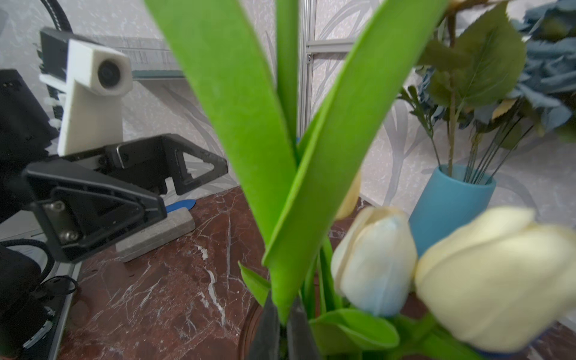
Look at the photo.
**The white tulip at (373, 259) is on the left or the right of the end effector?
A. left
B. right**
B. right

